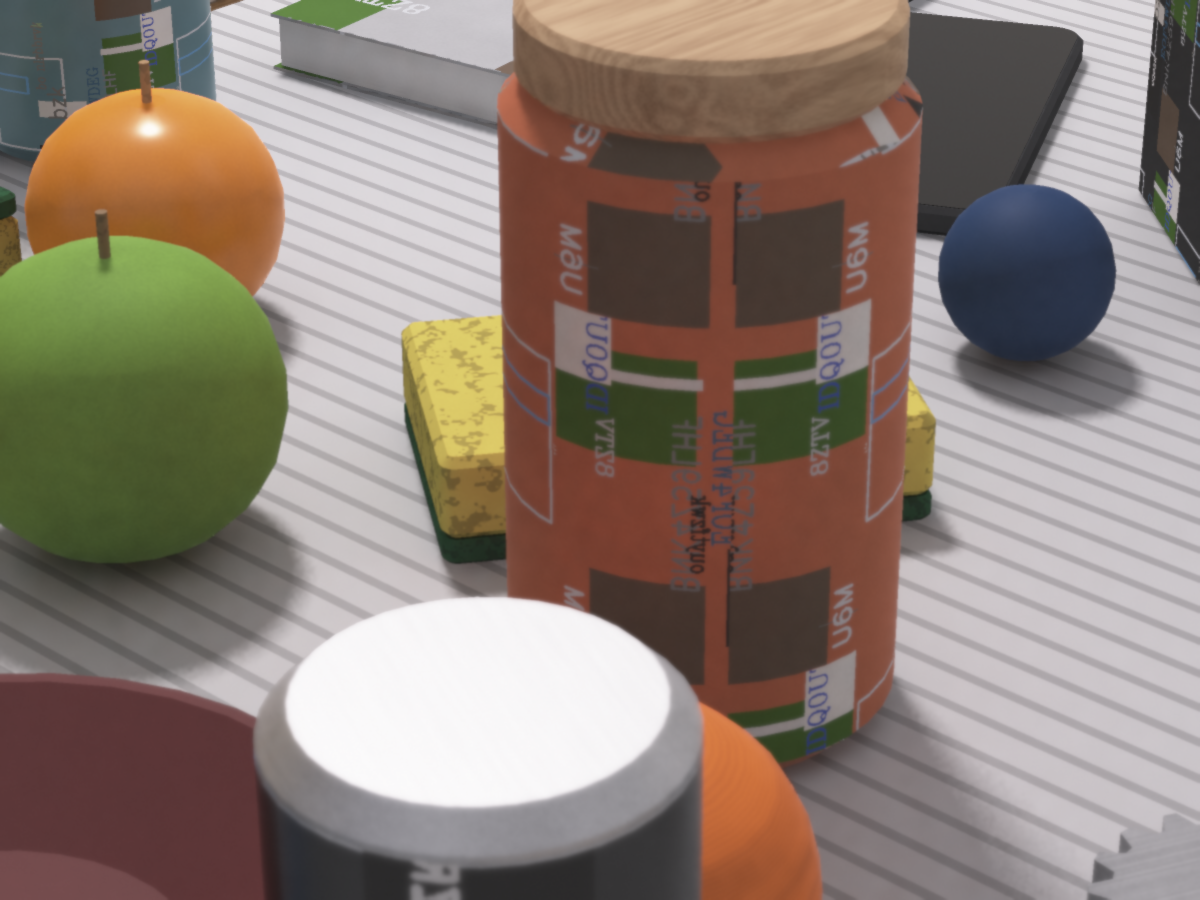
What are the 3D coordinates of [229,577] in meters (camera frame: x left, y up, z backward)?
(0.079, -0.027, -0.638)

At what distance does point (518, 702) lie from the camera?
34.9 cm

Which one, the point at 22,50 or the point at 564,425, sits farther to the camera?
the point at 22,50

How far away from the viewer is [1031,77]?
0.88 metres

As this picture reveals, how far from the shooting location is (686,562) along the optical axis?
0.54 m

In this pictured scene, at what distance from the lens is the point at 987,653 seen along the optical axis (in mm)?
610

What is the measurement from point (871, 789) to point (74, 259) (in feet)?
0.66

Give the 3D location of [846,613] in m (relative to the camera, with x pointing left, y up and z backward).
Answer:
(-0.046, -0.031, -0.558)

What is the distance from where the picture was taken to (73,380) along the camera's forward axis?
0.60 meters

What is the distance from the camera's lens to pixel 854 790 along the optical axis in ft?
1.86

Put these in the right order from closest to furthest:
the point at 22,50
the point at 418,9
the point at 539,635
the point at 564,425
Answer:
the point at 539,635, the point at 564,425, the point at 22,50, the point at 418,9

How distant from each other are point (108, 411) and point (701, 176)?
6.16 inches

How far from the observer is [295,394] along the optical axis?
2.344ft

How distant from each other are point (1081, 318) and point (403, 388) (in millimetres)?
162

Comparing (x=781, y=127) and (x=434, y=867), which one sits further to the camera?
(x=781, y=127)

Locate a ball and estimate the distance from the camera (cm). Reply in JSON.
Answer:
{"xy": [1026, 272], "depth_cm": 70.2}

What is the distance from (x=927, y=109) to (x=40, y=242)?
0.882ft

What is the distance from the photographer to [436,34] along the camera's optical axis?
88.2 centimetres
